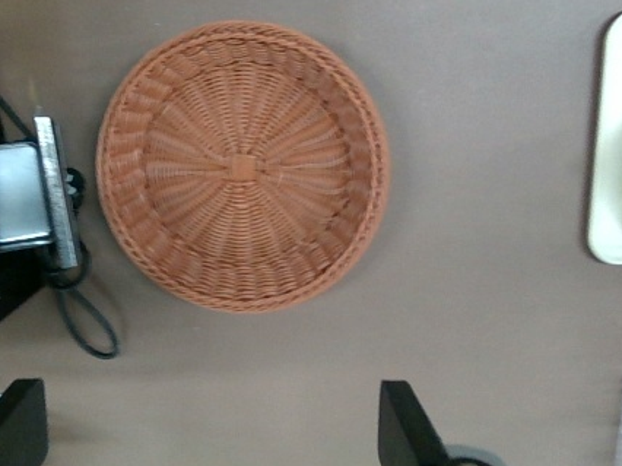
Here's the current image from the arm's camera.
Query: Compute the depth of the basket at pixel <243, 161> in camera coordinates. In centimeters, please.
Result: 59.3 cm
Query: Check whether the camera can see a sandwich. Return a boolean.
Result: false
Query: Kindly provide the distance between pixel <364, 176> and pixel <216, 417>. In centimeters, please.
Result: 34.8 cm
